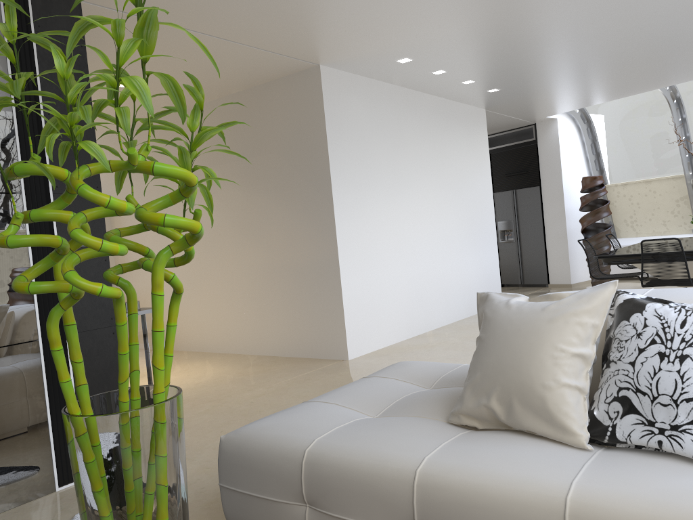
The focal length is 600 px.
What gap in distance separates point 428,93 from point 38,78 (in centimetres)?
516

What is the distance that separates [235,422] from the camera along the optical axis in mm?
4169

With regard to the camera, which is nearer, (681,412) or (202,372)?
(681,412)

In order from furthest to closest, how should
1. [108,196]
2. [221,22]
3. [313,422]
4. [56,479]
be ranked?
1. [221,22]
2. [56,479]
3. [313,422]
4. [108,196]

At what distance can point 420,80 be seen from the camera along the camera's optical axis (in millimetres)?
6825

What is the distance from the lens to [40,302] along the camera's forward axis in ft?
10.5

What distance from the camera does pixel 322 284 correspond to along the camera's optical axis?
605 centimetres

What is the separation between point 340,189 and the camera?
5978 millimetres

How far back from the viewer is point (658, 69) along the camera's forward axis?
7381 mm

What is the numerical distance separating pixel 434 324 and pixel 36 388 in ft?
16.3

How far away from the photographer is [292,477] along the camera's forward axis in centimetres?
214

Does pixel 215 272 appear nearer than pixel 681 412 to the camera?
No

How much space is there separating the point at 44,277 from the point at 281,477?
6.12 ft

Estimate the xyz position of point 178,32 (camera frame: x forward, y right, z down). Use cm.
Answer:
(464, -130, -176)

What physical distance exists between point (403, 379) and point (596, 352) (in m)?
1.05

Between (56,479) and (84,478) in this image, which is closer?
(84,478)

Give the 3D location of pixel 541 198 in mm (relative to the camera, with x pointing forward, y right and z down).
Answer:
(10596, 3447, -1081)

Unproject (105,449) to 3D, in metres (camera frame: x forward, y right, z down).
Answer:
(0.97, -0.39, 0.31)

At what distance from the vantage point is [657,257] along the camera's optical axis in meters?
6.05

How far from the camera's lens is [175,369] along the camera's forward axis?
6.33m

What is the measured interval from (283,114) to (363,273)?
183 cm

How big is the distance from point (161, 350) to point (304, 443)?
4.15 ft

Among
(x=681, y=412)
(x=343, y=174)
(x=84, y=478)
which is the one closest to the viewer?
(x=84, y=478)
